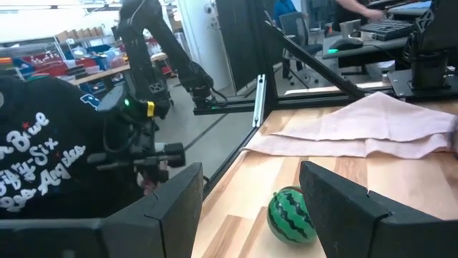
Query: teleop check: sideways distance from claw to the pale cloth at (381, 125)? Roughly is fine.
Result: About 28 cm right, I think.
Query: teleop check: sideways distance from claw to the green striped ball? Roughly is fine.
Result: About 5 cm right, I think.
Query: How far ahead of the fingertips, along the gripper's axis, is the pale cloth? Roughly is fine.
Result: 32 cm ahead.
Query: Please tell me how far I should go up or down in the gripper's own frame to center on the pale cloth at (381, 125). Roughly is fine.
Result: The gripper should go 9 cm down.
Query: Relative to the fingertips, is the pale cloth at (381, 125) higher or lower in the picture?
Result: The pale cloth at (381, 125) is higher in the picture.
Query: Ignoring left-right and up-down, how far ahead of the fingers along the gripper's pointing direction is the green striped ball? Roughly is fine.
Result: I'd say 10 cm.
